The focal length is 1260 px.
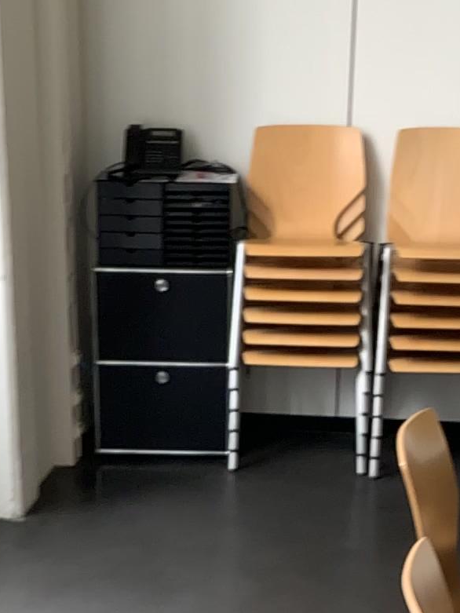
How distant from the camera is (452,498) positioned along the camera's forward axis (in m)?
2.65

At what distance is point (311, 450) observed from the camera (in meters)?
4.80

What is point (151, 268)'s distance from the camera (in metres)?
4.63

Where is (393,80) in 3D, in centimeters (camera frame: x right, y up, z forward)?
(61, 84, 478)

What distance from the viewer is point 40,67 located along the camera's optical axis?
14.6ft

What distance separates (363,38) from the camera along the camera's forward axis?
475 cm

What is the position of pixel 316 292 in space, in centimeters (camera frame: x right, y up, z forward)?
(31, 5, 445)

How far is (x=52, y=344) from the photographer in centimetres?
456

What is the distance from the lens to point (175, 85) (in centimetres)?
488

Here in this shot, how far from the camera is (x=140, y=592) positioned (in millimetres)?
3611

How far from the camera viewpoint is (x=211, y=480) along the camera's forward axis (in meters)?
4.52
